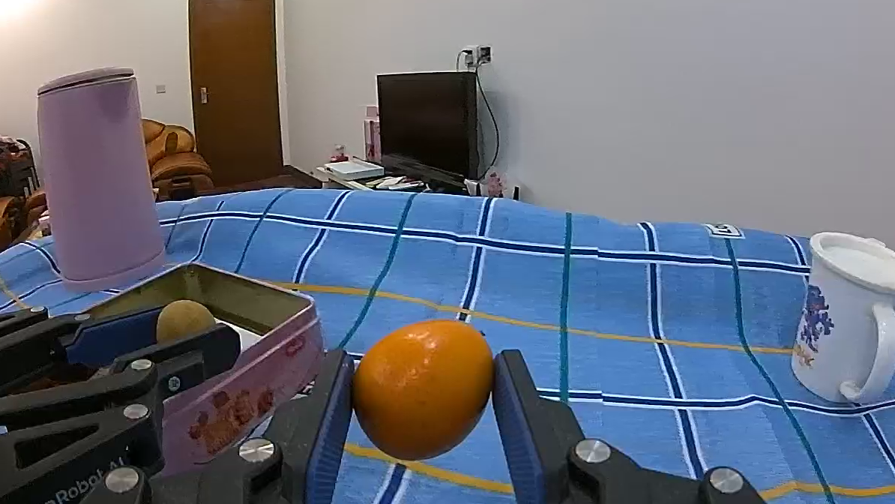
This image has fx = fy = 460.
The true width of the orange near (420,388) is 4 centimetres.
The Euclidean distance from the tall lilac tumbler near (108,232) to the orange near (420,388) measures 44 centimetres.
